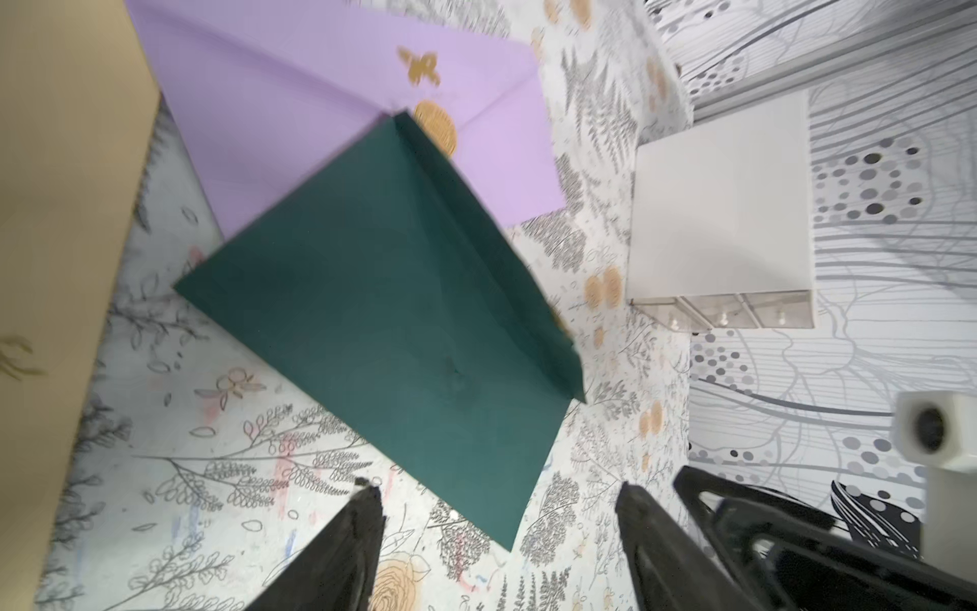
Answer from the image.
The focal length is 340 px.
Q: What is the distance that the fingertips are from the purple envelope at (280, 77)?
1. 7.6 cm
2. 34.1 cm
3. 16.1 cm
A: 3. 16.1 cm
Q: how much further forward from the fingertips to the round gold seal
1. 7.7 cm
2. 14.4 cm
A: 2. 14.4 cm
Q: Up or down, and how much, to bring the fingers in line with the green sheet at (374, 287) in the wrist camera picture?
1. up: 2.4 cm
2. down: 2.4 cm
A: 1. up: 2.4 cm
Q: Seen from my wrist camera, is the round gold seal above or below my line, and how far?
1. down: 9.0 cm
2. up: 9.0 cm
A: 2. up: 9.0 cm
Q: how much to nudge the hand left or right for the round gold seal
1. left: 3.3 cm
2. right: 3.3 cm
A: 1. left: 3.3 cm
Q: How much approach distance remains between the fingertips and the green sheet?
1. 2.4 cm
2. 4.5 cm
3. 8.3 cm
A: 3. 8.3 cm
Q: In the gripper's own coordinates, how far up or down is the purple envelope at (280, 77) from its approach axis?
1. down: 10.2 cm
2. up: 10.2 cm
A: 2. up: 10.2 cm
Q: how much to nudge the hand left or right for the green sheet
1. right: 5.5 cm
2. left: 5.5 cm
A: 2. left: 5.5 cm
